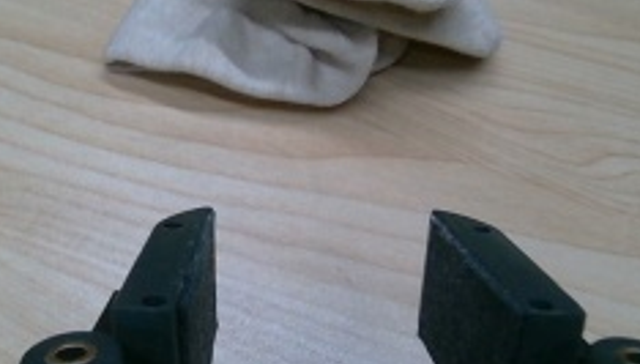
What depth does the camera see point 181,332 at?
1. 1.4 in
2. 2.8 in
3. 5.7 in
2
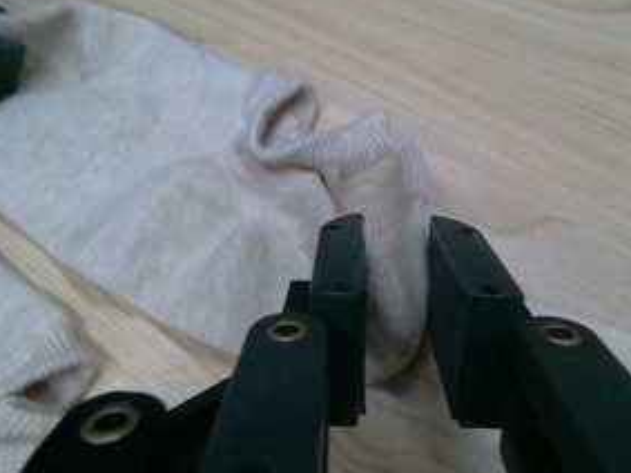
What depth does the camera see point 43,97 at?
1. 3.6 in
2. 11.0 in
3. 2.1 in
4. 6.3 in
4
